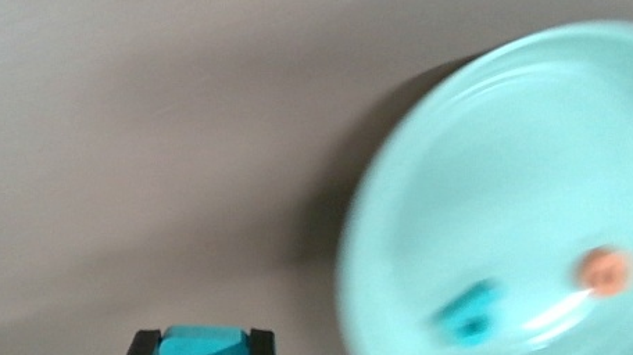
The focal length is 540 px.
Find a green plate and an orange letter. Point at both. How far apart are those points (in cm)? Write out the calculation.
Green plate: pixel (419, 251), depth: about 24.8 cm
Orange letter: pixel (605, 272), depth: about 26.4 cm
Offset in the image plane: about 9.9 cm
Depth offset = 26.4 - 24.8 = 1.6 cm
Straight-line distance = sqrt(offset in the image plane^2 + depth offset^2) = sqrt(9.9^2 + 1.6^2) = 10.0 cm
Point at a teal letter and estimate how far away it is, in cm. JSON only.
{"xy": [200, 348], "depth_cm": 15.2}
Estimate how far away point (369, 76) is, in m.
0.232
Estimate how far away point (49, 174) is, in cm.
22.3
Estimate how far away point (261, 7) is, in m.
0.219
